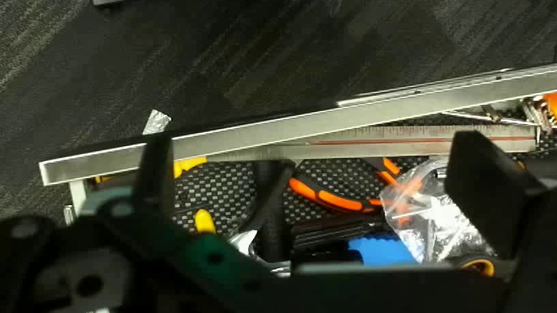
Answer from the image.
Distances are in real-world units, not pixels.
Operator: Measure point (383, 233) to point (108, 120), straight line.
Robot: roughly 1.07 meters
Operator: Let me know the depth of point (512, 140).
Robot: roughly 0.58 meters
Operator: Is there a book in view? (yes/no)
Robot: no
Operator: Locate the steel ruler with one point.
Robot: (416, 142)
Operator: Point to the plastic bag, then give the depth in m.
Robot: (434, 219), 0.55 meters
